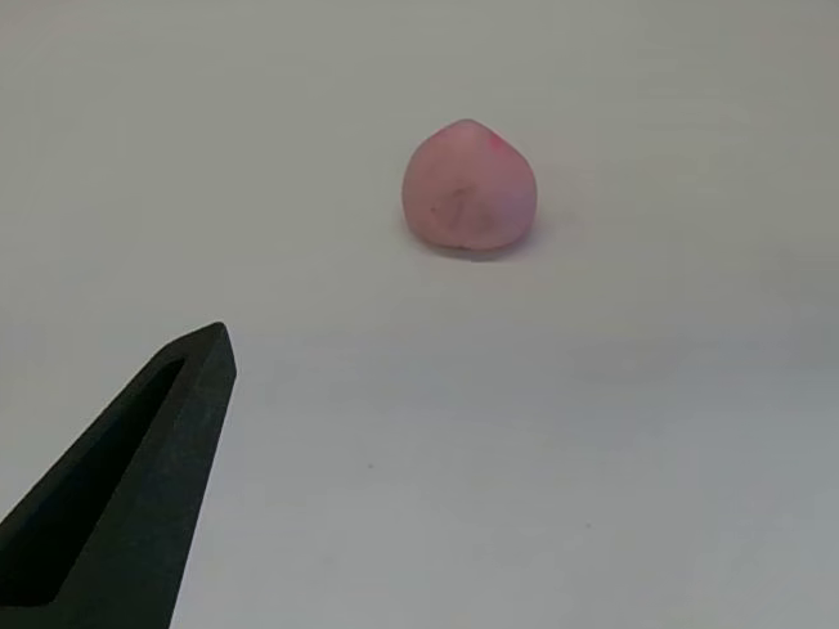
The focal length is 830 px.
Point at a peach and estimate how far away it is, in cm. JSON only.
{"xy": [469, 185], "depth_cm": 37.1}
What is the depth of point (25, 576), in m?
0.08
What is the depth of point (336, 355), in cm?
34.4
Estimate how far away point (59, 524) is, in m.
0.09
